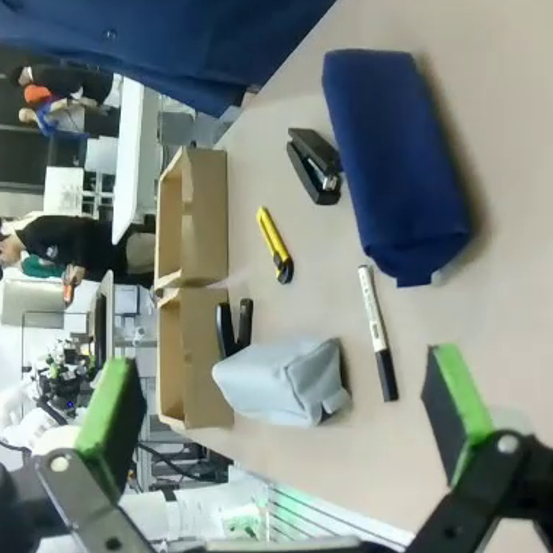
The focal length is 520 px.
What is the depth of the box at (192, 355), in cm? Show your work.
Physical span ≈ 23.2 cm
Opposite edges: (190, 288), (195, 426)
Apparent span = √((195 − 190)² + (426 − 288)²) = 138 px
Distance from the camera = focal length × physical span / apparent span = 520 × 23.2 / 138 = 87.4 cm
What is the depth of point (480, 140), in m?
0.39
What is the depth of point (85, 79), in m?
4.21
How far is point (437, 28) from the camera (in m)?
0.44
